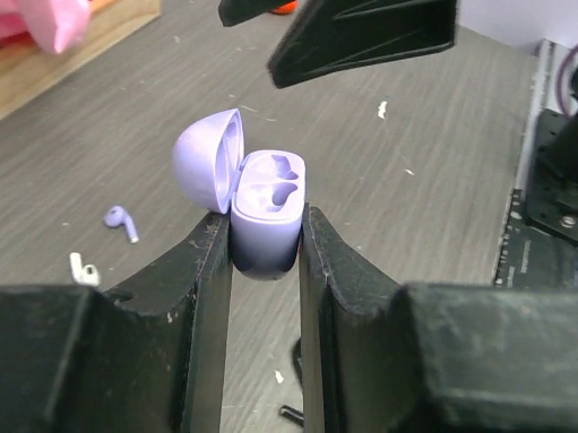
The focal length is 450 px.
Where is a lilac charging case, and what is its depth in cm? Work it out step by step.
Location: (259, 187)
Endpoints: (202, 118), (296, 250)
Apparent size = sqrt((296 - 202)^2 + (250 - 118)^2) = 162 px
True size ≈ 4.6 cm
Distance = focal length * true size / apparent size = 450 * 4.6 / 162 = 12.8 cm
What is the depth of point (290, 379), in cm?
28.1
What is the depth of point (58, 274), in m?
0.30
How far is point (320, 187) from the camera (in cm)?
39.5
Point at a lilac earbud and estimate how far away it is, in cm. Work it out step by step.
Location: (115, 217)
Endpoints: (107, 211), (136, 231)
Apparent size = sqrt((136 - 107)^2 + (231 - 211)^2) = 35 px
True size ≈ 2.6 cm
Distance = focal length * true size / apparent size = 450 * 2.6 / 35 = 33.4 cm
